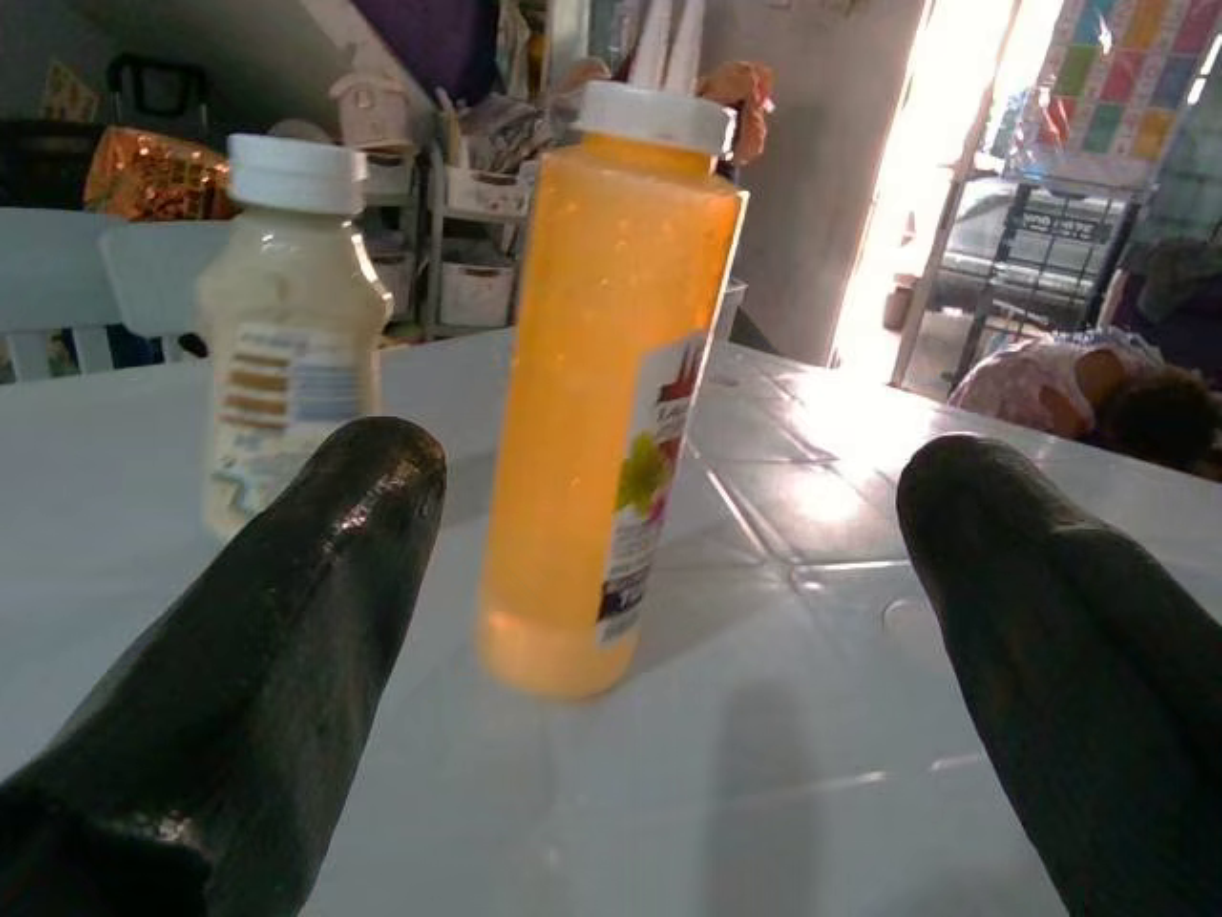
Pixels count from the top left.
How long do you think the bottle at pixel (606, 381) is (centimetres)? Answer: approx. 16.6 centimetres
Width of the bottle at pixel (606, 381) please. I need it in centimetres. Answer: approx. 4.8 centimetres
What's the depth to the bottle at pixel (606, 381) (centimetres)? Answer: approx. 19.0 centimetres
